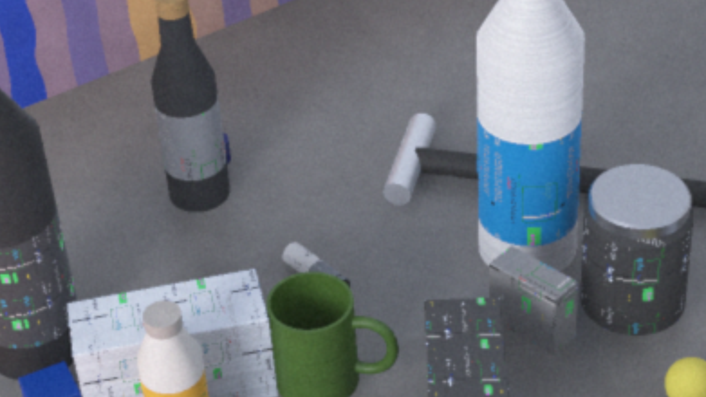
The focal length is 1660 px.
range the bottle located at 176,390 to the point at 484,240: 0.35 m.
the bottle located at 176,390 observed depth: 1.29 m.
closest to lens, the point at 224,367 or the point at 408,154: The point at 224,367.
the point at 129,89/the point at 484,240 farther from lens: The point at 129,89.
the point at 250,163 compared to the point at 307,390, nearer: The point at 307,390.
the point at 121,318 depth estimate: 1.35 m.
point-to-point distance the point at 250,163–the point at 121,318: 0.33 m.
